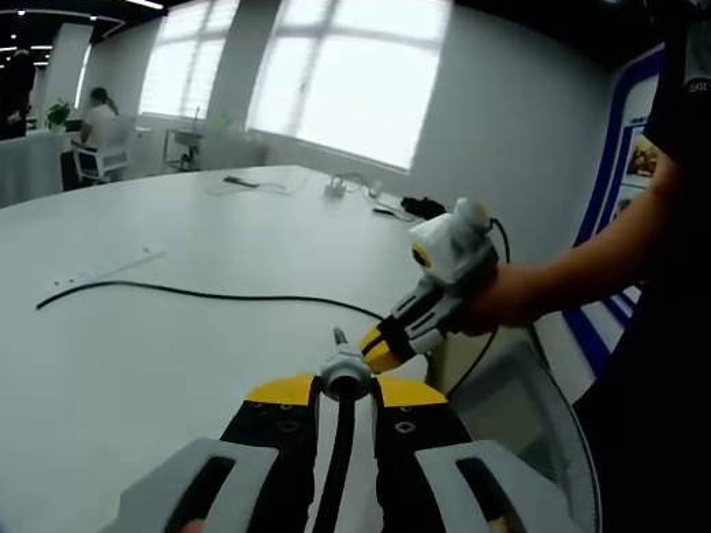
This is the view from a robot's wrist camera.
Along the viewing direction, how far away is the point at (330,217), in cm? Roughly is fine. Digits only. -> 109
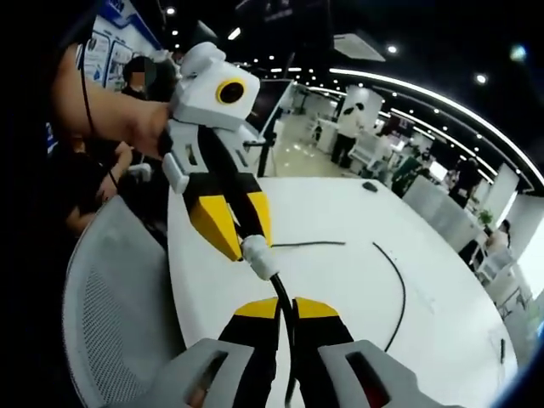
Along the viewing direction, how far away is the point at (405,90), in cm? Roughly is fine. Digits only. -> 328
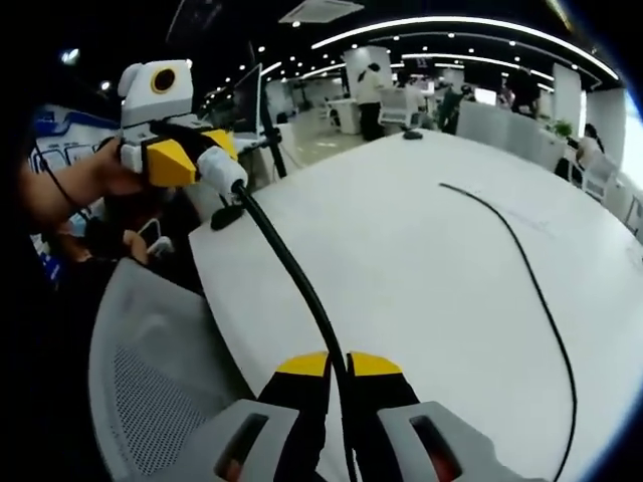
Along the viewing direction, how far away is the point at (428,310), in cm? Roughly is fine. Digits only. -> 25
